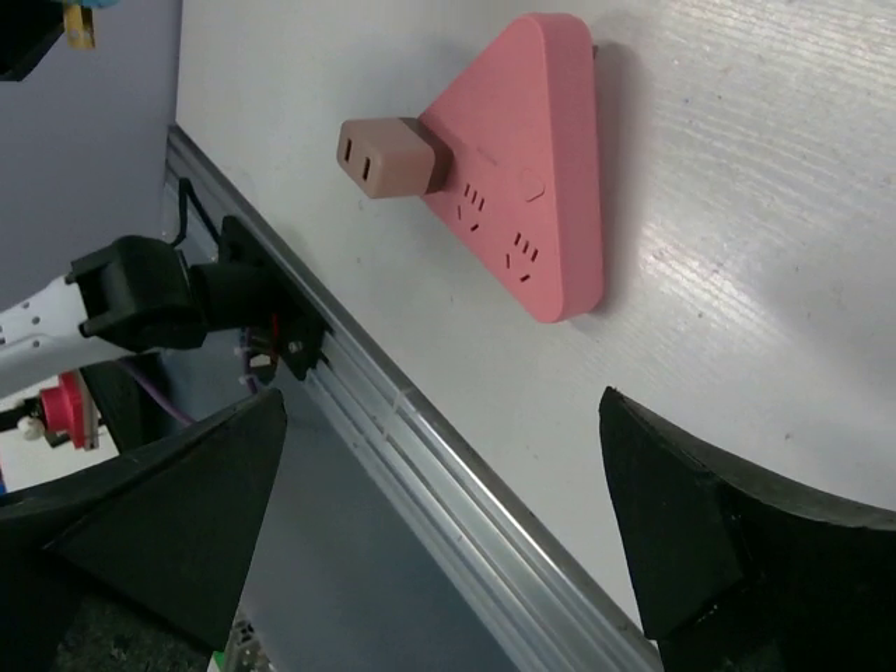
Q1. Is the adapter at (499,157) positioned left of the gripper?
A1. No.

Q2. Hey, is the plug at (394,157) off to the left of your fingertips?
A2. Yes.

